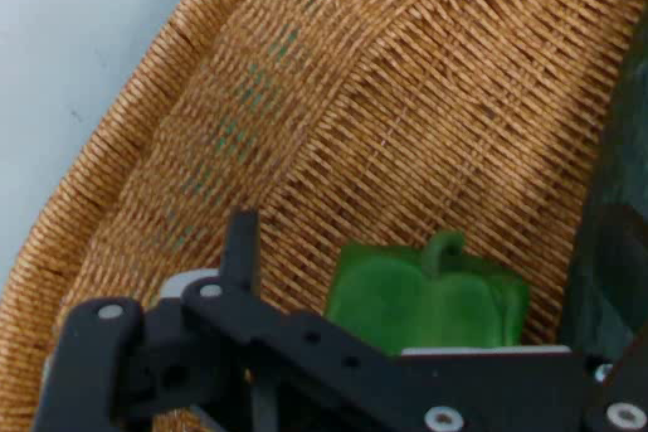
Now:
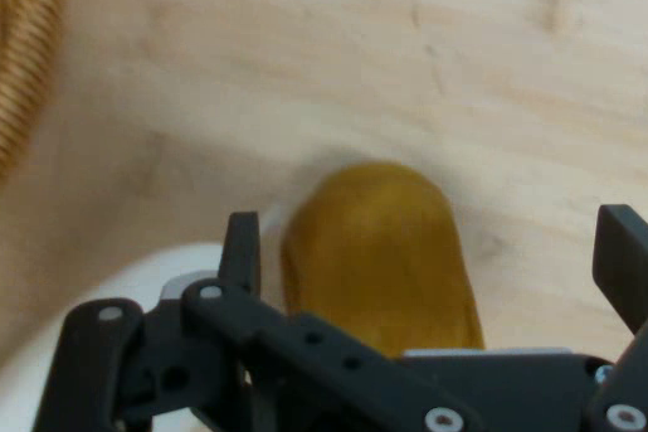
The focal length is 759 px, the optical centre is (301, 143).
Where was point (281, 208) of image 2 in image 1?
out of view
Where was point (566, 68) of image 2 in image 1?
out of view
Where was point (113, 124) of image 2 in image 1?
out of view
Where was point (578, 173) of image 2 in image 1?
out of view
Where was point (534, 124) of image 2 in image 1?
out of view
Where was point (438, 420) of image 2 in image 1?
on the gripper
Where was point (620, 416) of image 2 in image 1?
on the gripper
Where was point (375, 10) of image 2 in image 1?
out of view
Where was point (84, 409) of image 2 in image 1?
on the gripper
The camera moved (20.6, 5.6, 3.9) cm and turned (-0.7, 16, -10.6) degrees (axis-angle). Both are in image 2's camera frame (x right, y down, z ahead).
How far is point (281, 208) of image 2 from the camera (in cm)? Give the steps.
In image 1: out of view, so can't triangulate
Estimated depth ≈ 26.9 cm
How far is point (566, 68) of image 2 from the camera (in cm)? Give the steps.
In image 1: out of view, so can't triangulate
Estimated depth ≈ 28.5 cm
